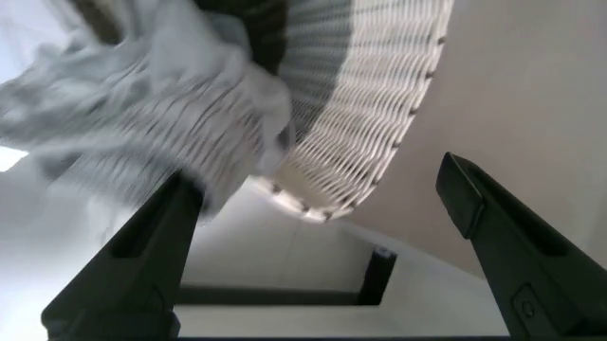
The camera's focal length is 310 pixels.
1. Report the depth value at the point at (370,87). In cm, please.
roughly 37.5cm
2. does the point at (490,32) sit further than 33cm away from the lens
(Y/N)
Y
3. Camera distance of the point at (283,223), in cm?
roughly 85.5cm
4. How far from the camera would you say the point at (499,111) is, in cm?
roughly 70.3cm
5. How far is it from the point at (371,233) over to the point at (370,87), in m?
roughly 0.577m
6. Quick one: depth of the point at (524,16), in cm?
roughly 70.3cm
